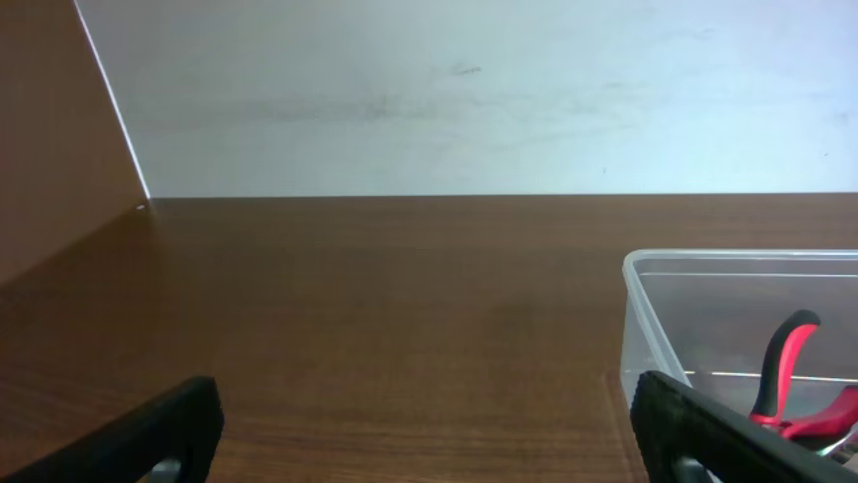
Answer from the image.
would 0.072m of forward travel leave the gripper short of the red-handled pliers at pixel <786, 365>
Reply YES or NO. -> YES
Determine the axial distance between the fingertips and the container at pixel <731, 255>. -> 17.4cm
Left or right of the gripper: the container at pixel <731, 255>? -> Right
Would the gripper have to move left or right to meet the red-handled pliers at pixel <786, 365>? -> Right
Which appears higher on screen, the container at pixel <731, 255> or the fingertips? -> The container at pixel <731, 255>
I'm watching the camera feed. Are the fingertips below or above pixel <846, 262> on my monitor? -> Below
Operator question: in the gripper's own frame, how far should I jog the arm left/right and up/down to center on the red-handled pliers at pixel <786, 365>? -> Right 21.5cm and down 10.9cm
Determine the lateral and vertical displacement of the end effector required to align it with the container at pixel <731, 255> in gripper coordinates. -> Right 19.2cm and down 5.7cm
